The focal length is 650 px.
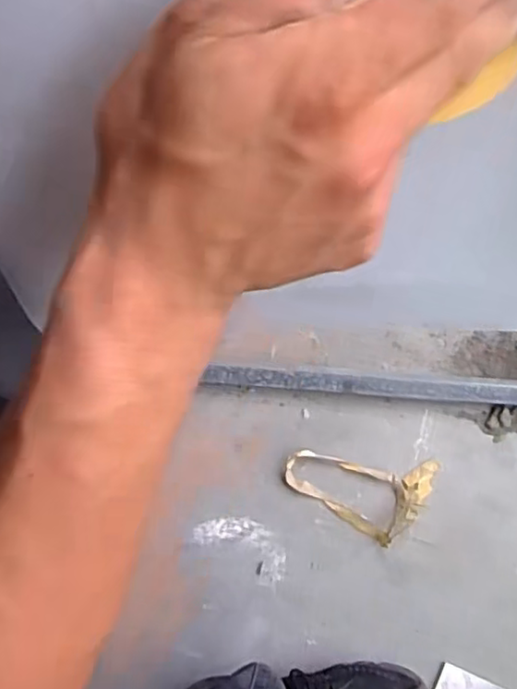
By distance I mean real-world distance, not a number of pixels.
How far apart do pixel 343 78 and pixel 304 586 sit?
0.672 metres

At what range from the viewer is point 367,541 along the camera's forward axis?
0.766 m

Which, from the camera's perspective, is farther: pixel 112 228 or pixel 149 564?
pixel 149 564

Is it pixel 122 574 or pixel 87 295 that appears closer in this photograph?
pixel 87 295

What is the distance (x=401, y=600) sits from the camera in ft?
2.409

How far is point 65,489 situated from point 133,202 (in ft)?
0.347

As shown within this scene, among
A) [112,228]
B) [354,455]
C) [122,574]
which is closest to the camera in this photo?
[112,228]

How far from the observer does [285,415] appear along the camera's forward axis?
85.0cm

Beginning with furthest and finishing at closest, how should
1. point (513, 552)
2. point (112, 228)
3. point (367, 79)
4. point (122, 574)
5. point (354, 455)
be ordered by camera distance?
point (354, 455) > point (513, 552) > point (122, 574) > point (112, 228) > point (367, 79)

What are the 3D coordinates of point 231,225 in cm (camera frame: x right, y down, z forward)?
(-0.8, -3.8, 22.7)

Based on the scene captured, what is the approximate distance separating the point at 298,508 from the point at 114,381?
59.6 centimetres

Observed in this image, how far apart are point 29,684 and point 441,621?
0.588 meters

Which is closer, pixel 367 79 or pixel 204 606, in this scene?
pixel 367 79

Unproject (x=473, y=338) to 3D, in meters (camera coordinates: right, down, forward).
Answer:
(0.285, -0.008, 0.847)

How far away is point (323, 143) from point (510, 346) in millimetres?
699

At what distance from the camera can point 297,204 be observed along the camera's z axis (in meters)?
0.222

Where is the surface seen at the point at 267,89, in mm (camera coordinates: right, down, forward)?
(4, -73, 203)

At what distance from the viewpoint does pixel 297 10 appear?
20.9 centimetres

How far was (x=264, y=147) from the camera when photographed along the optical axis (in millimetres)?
211

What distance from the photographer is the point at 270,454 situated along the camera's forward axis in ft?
2.725

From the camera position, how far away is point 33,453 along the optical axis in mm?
247

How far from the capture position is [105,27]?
0.276 metres

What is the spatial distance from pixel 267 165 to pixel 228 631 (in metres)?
0.667
